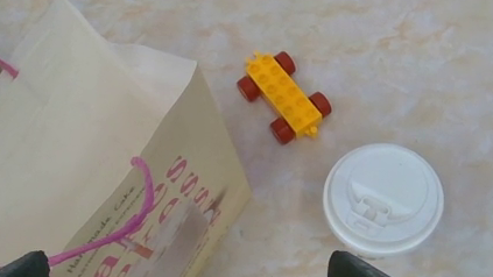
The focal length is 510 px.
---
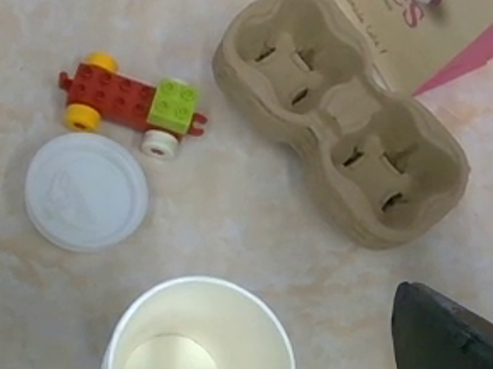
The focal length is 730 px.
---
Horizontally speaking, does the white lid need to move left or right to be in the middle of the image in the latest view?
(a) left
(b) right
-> (b) right
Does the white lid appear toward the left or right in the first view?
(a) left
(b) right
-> (b) right
